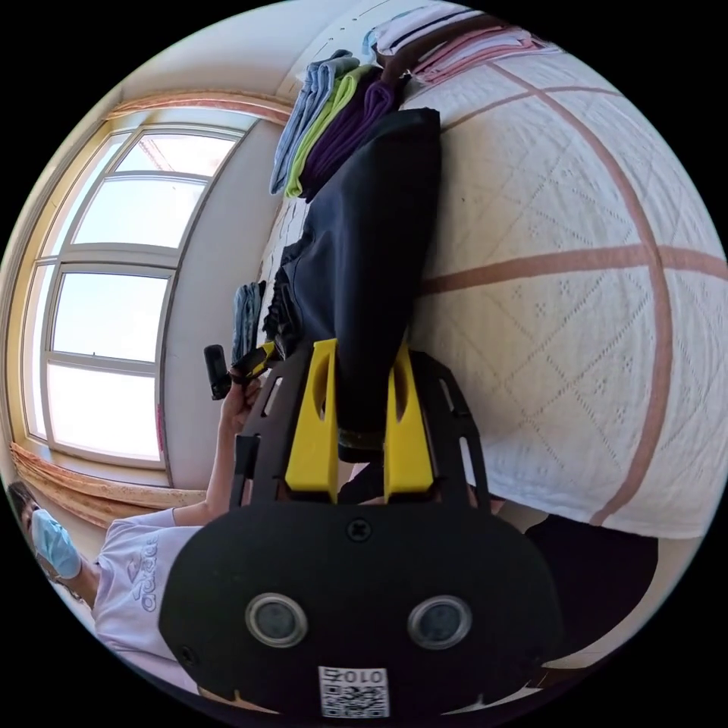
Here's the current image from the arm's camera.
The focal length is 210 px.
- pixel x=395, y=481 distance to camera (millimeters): 62
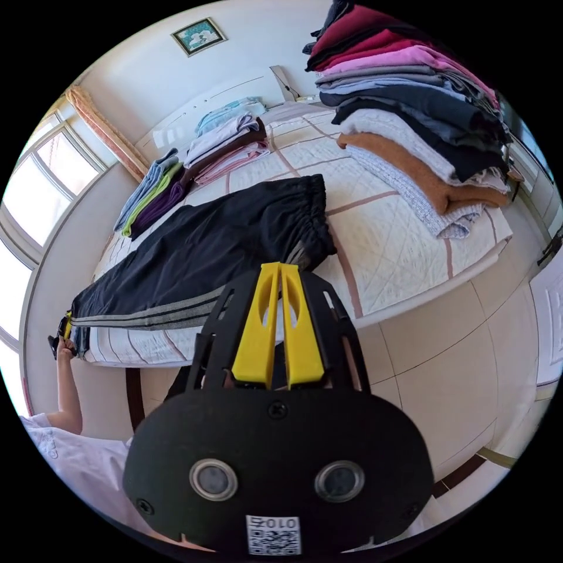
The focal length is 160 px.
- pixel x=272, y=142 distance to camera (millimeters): 545
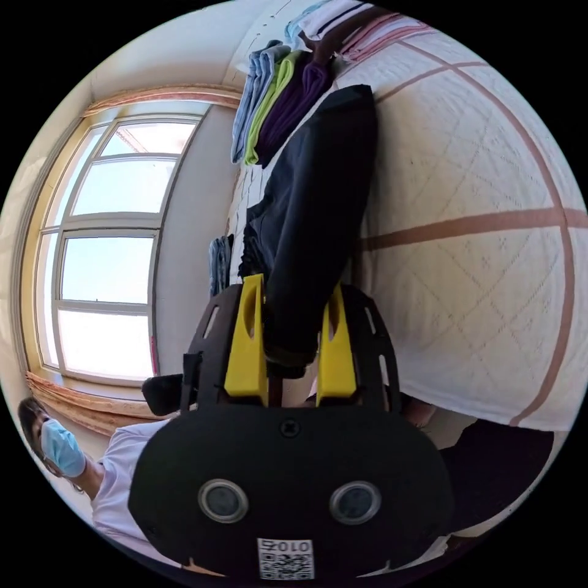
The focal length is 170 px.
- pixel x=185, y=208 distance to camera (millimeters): 1124
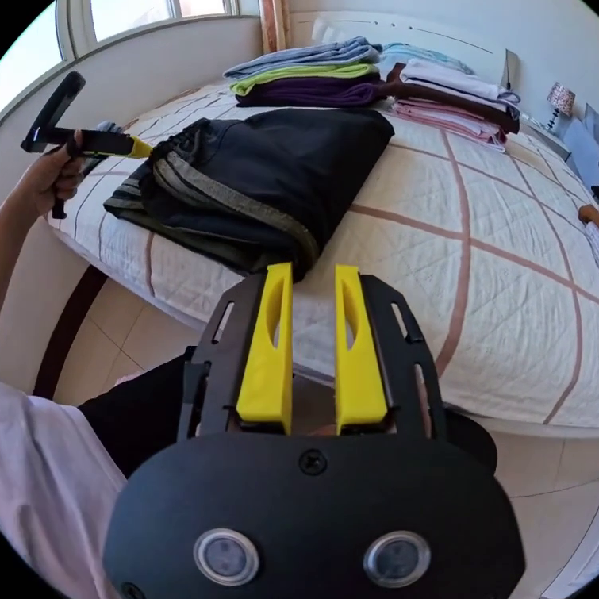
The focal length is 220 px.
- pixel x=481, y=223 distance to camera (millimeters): 226
